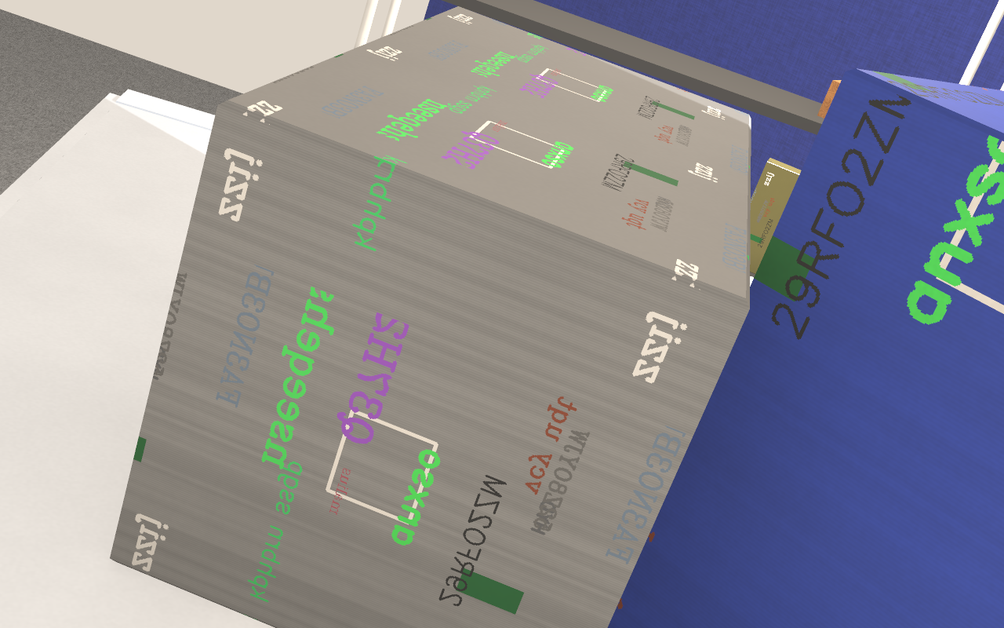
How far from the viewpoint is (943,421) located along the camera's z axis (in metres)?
0.154

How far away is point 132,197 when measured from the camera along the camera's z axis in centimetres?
29.2

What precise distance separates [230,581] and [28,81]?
13.880ft

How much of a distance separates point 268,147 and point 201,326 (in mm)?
26

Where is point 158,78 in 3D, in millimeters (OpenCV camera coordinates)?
(-1292, -882, 4502)

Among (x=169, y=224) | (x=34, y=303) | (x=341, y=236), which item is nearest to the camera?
(x=341, y=236)

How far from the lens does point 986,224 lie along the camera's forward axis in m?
0.148

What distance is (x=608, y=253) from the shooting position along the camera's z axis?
0.142 metres

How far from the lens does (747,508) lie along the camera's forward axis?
0.174 metres

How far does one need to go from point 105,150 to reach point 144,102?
0.048m

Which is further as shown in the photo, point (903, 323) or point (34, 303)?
point (34, 303)

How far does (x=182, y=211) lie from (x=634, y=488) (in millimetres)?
178

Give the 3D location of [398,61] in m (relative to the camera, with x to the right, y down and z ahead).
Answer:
(-0.017, -0.041, 0.194)

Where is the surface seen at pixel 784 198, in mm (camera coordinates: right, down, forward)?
(428, -174, 1813)

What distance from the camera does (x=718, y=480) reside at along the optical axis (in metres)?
0.177

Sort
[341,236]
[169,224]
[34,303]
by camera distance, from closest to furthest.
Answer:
[341,236] → [34,303] → [169,224]

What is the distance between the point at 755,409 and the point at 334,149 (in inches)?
2.81

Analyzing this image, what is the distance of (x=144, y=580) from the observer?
6.72 inches

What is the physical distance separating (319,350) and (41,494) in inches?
2.27

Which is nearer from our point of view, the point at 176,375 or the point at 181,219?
the point at 176,375

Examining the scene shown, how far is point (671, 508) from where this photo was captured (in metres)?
0.183

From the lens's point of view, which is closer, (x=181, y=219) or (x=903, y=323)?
(x=903, y=323)

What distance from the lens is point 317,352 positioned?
0.504 feet
